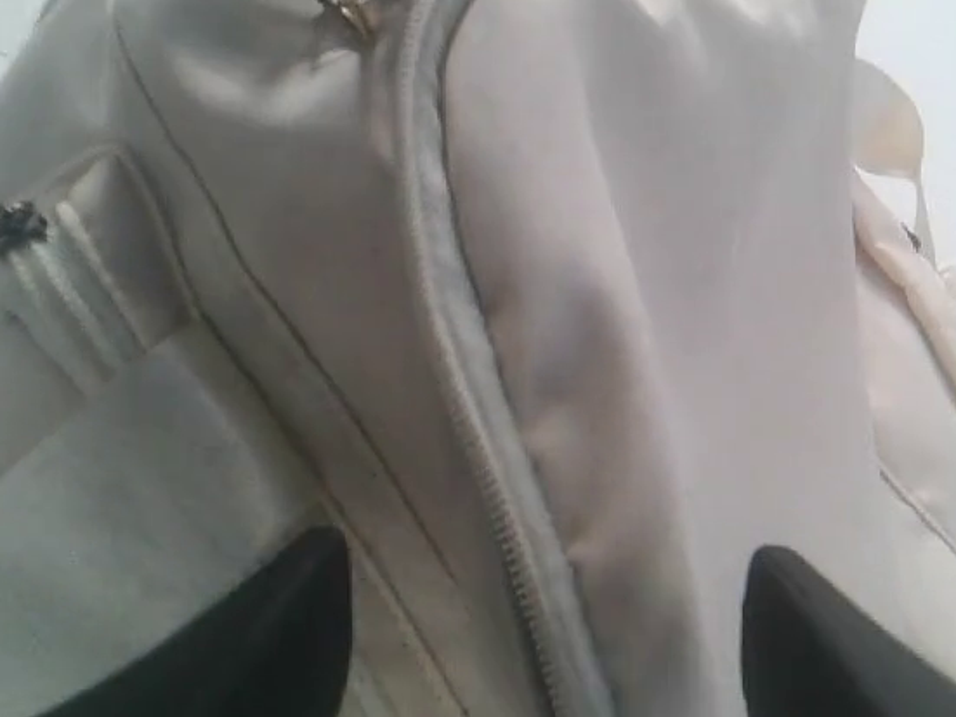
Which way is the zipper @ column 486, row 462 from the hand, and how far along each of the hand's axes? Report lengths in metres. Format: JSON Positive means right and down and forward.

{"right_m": -0.009, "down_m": -0.018, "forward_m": 0.009}

